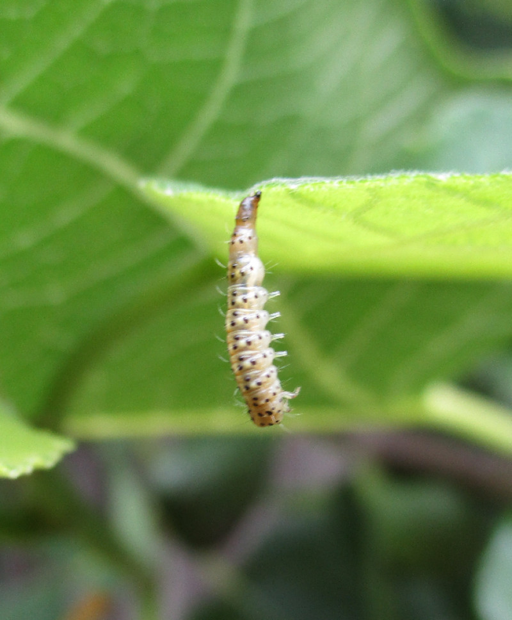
[INFO] camera depth of the caterpillar body segment: 6.8 centimetres
[INFO] the point at (368, 15) range from camera: 6.9 centimetres
[INFO] the point at (464, 318) camera depth: 7.4 centimetres
[INFO] the caterpillar body segment at (252, 324) to the point at (232, 6) dist: 2.0 centimetres
[INFO] distance from camera to the point at (452, 487): 9.0 centimetres
